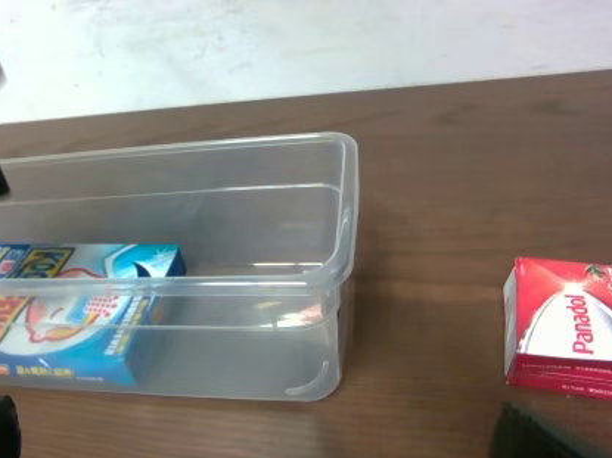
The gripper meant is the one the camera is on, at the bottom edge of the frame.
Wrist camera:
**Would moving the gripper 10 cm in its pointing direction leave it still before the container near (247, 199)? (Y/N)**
Y

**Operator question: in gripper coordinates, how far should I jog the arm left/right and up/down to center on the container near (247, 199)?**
left: 0.6 cm and down: 2.2 cm

